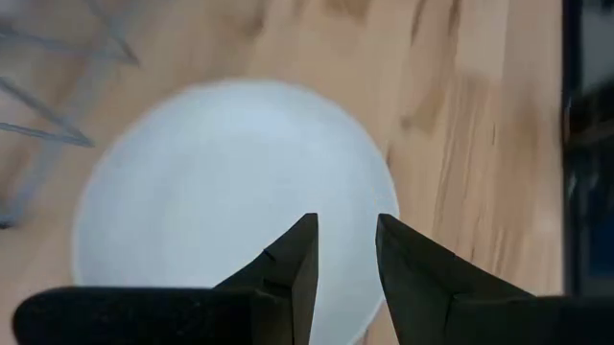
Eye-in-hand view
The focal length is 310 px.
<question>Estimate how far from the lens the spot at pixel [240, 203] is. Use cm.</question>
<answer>23.0</answer>
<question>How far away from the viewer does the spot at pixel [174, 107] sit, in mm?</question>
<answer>220</answer>
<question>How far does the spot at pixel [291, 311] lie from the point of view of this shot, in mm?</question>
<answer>60</answer>
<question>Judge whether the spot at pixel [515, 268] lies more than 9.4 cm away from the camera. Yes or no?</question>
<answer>yes</answer>
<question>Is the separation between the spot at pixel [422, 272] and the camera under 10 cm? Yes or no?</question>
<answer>yes</answer>
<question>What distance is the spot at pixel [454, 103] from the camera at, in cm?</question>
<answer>26.7</answer>
